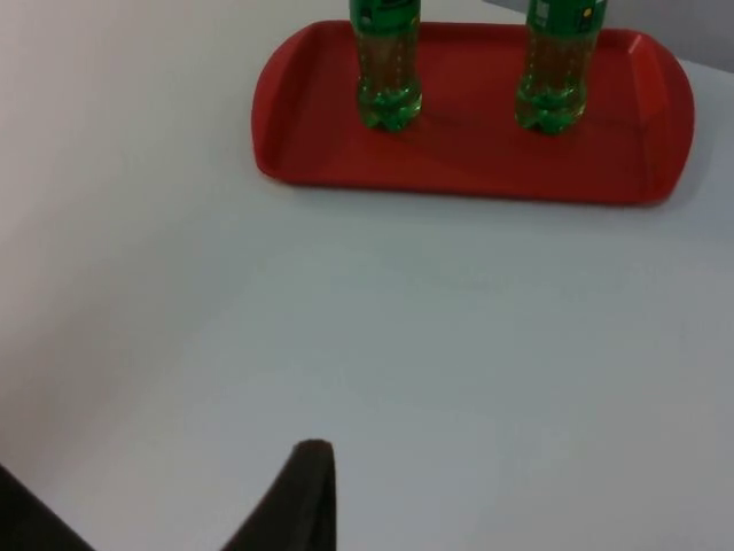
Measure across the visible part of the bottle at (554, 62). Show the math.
True size ≈ 5.0 cm
Endpoints: (527, 57), (587, 69)
Size in the image = √((587 − 527)² + (69 − 57)²) = 61 px
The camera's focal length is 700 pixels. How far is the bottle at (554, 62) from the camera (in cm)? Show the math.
Depth = focal length × true size ÷ size in the image = 700 × 5.0 ÷ 61 = 57.4 cm
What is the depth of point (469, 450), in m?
0.432
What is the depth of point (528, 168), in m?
0.597
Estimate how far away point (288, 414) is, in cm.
45.5
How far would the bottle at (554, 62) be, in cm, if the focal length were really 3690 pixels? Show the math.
Depth = focal length × true size ÷ size in the image = 3690 × 5.0 ÷ 61 = 302.5 cm
